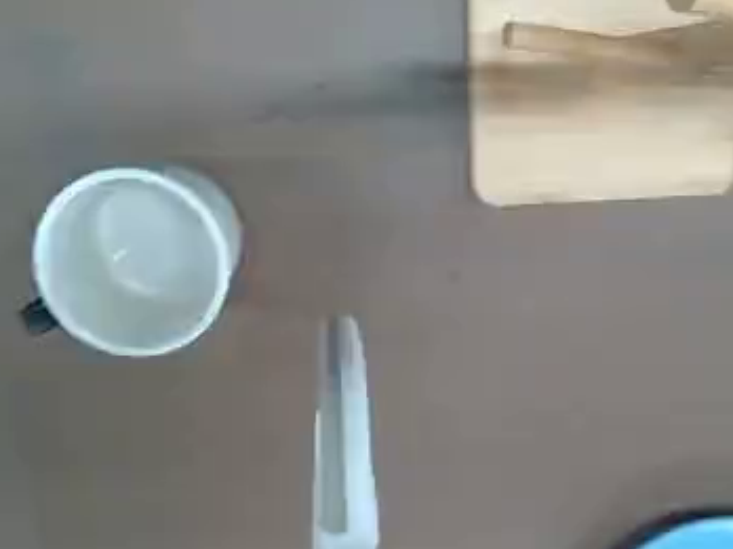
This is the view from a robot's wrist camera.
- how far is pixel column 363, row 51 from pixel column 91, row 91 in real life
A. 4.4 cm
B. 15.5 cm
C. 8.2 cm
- B
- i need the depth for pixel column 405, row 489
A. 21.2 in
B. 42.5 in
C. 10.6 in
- A
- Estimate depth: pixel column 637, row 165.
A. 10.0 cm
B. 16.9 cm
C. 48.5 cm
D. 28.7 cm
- C
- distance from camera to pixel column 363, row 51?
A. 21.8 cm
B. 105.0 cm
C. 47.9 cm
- C
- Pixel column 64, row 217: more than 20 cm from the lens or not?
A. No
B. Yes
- B
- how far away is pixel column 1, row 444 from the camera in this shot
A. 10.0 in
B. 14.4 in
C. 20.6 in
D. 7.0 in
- C
